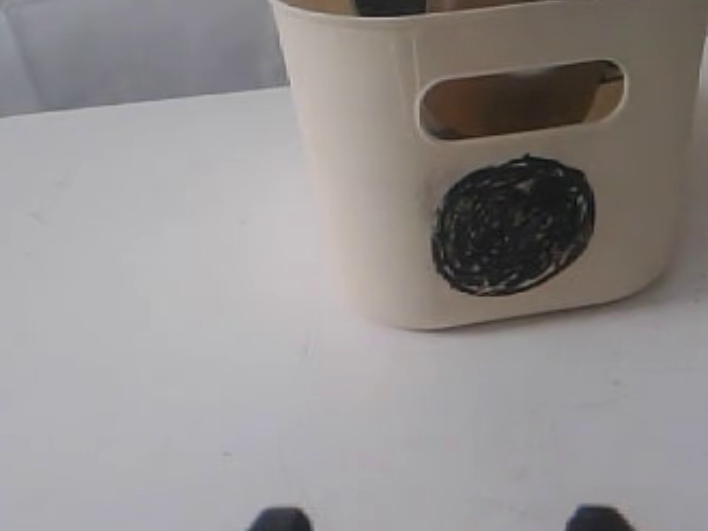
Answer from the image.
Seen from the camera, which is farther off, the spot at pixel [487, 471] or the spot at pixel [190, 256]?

the spot at pixel [190, 256]

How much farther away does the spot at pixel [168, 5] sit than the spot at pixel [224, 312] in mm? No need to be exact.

about 251 mm

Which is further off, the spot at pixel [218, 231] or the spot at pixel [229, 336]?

the spot at pixel [218, 231]

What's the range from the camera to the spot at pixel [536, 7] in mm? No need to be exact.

about 408 mm

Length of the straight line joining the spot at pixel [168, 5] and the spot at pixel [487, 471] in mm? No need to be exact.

about 498 mm

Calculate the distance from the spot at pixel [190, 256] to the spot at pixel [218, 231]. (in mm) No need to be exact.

about 30 mm

